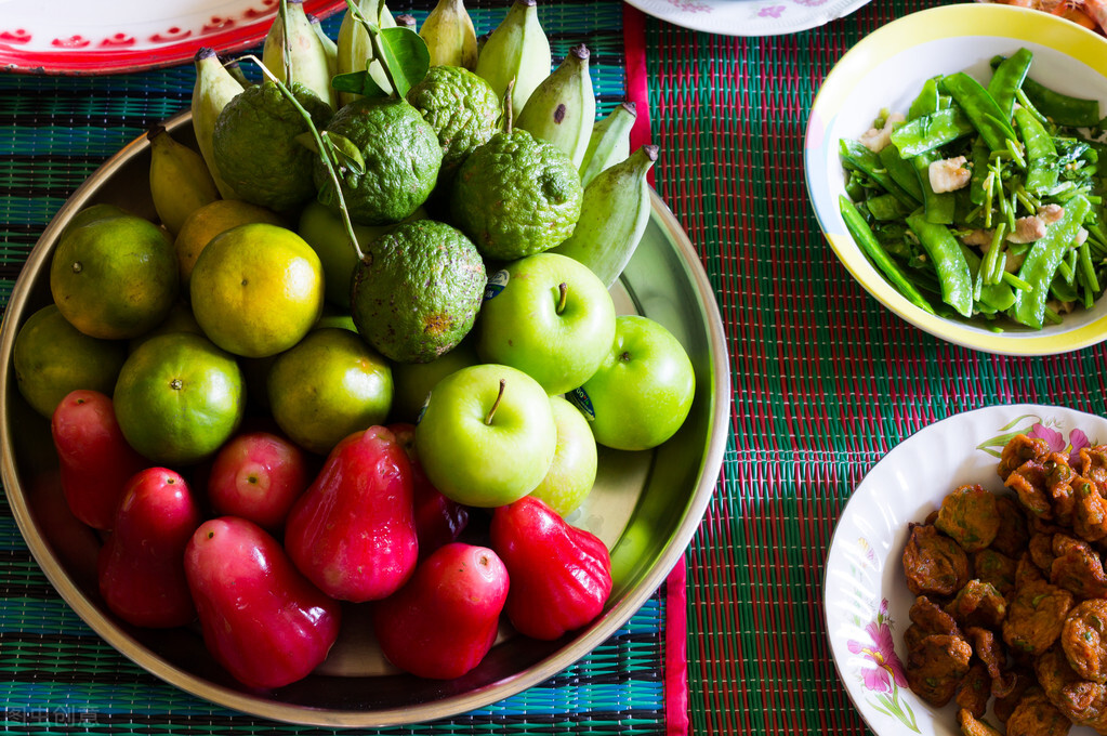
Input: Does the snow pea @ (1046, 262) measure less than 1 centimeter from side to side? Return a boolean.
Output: false
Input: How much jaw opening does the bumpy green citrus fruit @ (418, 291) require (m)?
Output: 0.069
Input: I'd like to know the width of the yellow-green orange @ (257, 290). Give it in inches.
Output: 2.5
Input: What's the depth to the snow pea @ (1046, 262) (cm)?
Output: 72.5
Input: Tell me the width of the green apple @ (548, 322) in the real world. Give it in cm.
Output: 7.1
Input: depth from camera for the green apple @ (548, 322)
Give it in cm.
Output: 57.3
